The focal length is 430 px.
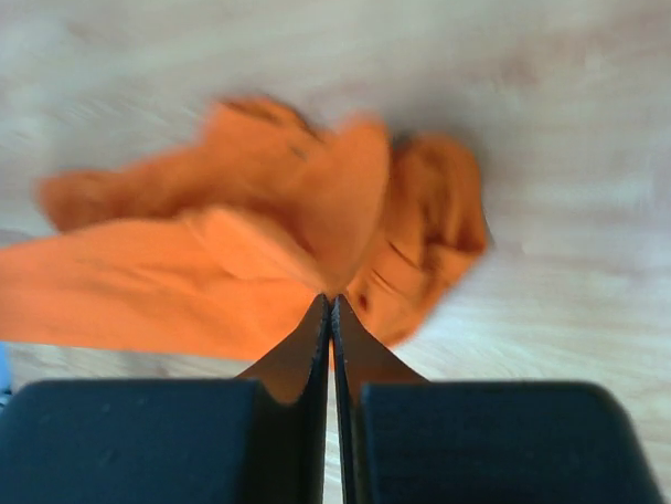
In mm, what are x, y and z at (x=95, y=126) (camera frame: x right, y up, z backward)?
(-240, 125, -423)

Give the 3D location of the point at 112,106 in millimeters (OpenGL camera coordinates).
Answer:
(-214, 139, -405)

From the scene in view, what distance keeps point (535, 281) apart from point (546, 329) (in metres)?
0.03

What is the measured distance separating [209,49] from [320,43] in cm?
10.3

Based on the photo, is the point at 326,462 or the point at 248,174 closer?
the point at 326,462

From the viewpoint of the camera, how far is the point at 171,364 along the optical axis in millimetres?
435

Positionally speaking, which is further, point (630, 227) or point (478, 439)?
point (630, 227)

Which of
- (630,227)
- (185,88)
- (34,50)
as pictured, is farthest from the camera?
(34,50)

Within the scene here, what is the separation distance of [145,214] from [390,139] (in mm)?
236

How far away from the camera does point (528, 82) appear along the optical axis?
0.23 meters

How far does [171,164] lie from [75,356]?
0.32m

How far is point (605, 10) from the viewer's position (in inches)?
8.38

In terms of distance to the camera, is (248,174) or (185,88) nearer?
(248,174)

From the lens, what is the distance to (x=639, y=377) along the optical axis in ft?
0.78

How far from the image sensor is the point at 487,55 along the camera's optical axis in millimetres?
243

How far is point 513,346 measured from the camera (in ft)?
0.88

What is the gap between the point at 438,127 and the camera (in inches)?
10.37

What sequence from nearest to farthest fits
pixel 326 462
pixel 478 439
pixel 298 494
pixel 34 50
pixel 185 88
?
pixel 478 439
pixel 298 494
pixel 326 462
pixel 185 88
pixel 34 50

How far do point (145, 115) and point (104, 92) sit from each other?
62 mm

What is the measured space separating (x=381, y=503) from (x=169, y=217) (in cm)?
37.3

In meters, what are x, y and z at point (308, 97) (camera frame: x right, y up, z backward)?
(-0.019, 0.109, -0.303)

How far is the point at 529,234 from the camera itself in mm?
250

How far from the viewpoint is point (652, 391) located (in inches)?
9.24
